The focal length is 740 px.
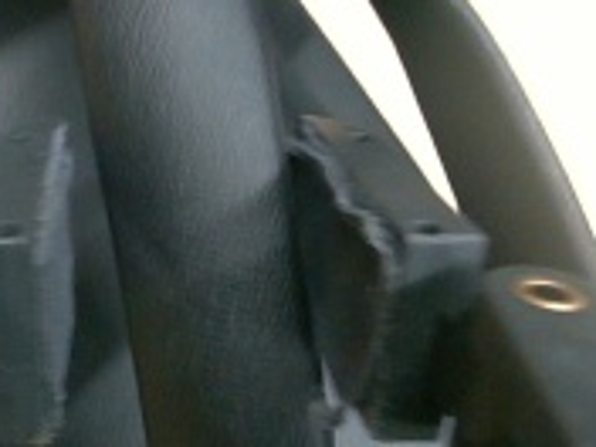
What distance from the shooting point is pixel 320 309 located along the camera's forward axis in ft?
0.30

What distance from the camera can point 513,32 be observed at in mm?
226

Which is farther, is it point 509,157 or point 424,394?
point 509,157

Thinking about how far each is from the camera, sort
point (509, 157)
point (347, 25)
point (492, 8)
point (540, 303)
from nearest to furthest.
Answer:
point (540, 303)
point (509, 157)
point (347, 25)
point (492, 8)

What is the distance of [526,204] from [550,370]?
62 mm

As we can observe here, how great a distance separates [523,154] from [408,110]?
0.07 metres

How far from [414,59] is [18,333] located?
0.08 metres

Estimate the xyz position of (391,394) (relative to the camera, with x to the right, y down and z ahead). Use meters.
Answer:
(0.009, 0.018, 0.083)

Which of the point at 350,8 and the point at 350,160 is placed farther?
the point at 350,8

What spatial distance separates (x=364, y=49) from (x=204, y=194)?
0.12 m

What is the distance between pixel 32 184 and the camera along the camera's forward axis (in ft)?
0.28

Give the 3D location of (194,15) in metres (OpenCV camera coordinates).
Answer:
(-0.012, -0.025, 0.086)

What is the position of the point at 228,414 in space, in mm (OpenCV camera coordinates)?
(-8, 21, 82)

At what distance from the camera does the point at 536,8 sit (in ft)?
0.77

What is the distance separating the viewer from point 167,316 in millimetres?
82

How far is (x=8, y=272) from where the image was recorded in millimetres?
73

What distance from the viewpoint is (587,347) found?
7.3 cm

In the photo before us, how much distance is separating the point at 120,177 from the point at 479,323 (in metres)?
0.04

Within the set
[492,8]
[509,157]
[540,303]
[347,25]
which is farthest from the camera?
[492,8]

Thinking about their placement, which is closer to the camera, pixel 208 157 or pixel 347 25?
pixel 208 157

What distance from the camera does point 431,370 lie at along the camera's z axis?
84 millimetres

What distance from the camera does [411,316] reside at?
0.261 ft
